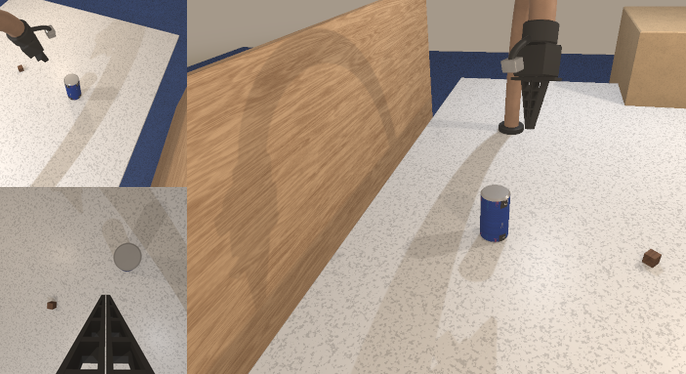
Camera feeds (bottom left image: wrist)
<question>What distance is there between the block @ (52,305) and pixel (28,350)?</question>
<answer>around 271 millimeters</answer>
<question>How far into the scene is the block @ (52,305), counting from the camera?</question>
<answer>around 431 millimeters</answer>
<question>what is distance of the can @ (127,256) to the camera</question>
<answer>around 239 millimeters</answer>
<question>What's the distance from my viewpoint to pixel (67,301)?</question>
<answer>around 437 millimeters</answer>
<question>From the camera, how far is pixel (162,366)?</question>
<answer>around 341 millimeters</answer>
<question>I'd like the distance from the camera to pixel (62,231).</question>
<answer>around 423 millimeters</answer>
